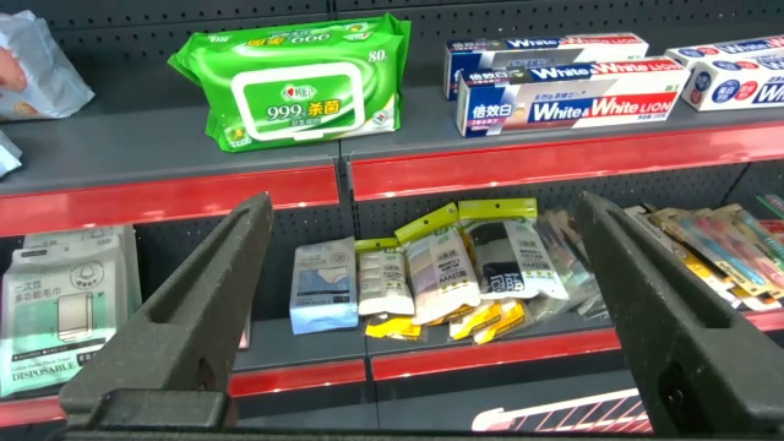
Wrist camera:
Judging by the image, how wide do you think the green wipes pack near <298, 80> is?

11.2 centimeters

